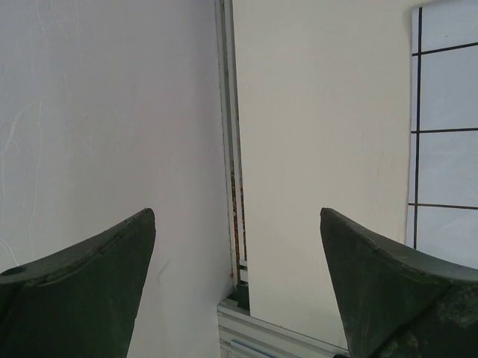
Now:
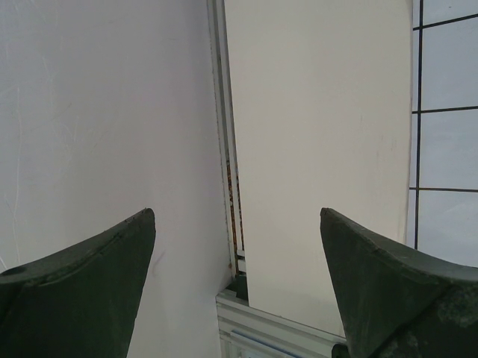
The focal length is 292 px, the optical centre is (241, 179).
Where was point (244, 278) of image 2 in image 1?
[246, 288]
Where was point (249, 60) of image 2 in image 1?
[256, 77]
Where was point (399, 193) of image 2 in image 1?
[398, 208]
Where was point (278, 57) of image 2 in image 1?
[284, 75]
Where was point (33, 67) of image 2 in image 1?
[54, 82]
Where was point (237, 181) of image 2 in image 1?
[241, 192]
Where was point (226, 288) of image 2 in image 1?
[228, 297]
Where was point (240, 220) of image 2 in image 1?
[243, 230]
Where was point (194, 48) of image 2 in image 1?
[203, 63]
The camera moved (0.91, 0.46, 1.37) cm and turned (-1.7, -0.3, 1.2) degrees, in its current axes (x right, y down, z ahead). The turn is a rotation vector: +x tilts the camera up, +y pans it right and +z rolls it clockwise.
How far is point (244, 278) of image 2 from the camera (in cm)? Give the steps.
Same point in image 1: (246, 288)
Lens distortion: small
Corrected for the turn = (246, 288) rotated by (1.7, 0.3, -1.2) degrees = (250, 278)
Shift in x = 250 - 244 = 6 px, too small to triangulate
Estimated depth ≈ 51.0 cm
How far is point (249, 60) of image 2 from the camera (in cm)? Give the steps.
Same point in image 1: (256, 77)
Lens distortion: small
Corrected for the turn = (256, 77) rotated by (1.7, 0.3, -1.2) degrees = (255, 67)
Shift in y = 67 - 60 = 7 px, too small to triangulate
Estimated depth ≈ 40.0 cm
